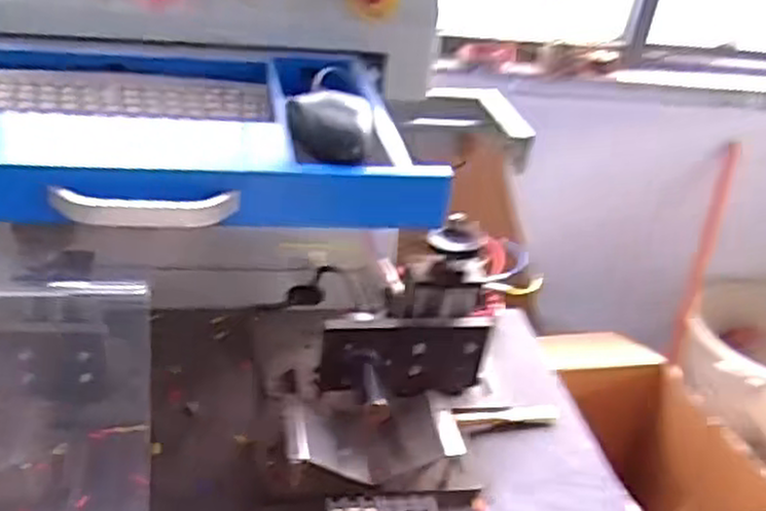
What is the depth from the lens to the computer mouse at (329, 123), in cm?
64.5
